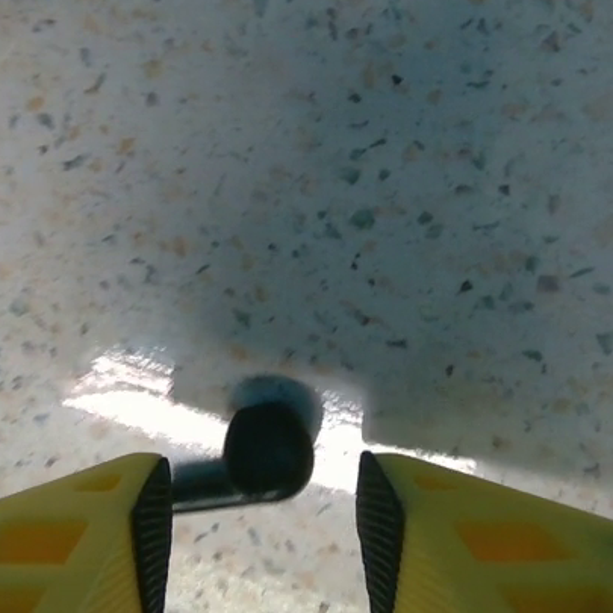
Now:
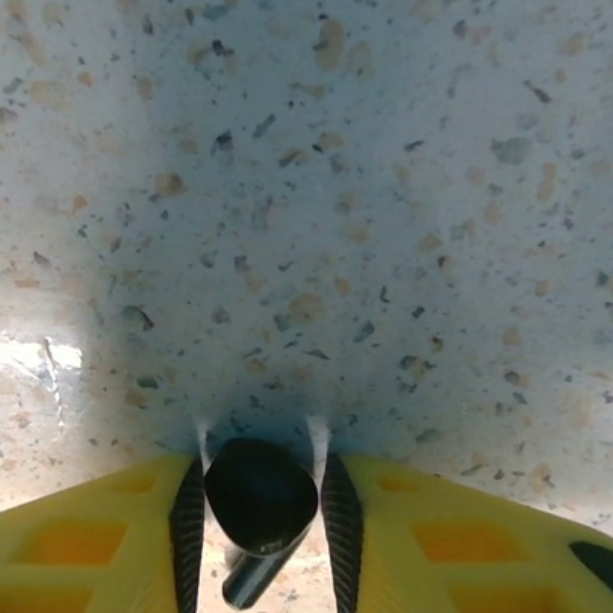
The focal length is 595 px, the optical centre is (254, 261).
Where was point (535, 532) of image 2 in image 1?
on the gripper
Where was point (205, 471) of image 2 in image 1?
on the gripper
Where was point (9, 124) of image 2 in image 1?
out of view
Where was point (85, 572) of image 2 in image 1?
on the gripper
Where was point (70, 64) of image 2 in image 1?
out of view
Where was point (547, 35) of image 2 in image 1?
out of view
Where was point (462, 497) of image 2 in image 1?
on the gripper
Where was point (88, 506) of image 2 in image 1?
on the gripper
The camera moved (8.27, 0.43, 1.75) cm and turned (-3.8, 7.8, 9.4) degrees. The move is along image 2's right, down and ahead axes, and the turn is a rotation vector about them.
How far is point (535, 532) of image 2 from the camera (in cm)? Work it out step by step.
Same point in image 1: it moves with the camera, so can't triangulate
Depth by eye ≈ 6.4 cm
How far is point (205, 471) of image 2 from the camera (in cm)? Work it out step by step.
Same point in image 1: it moves with the camera, so can't triangulate
Depth by eye ≈ 9.2 cm
